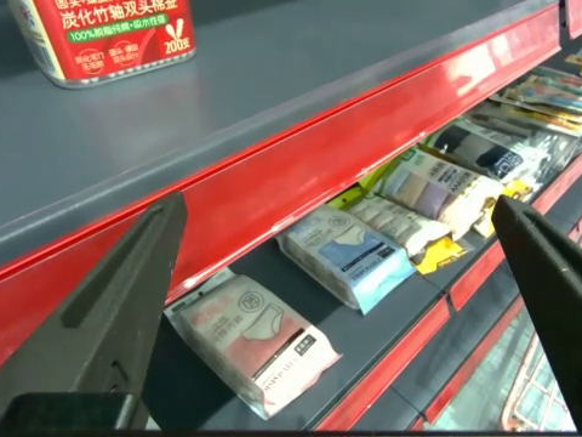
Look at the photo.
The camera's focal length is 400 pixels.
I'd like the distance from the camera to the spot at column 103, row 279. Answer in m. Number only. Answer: 0.096
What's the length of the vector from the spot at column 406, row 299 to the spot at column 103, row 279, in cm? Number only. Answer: 57.3
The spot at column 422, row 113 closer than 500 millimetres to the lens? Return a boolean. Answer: True
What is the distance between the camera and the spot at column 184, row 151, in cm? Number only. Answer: 16.5
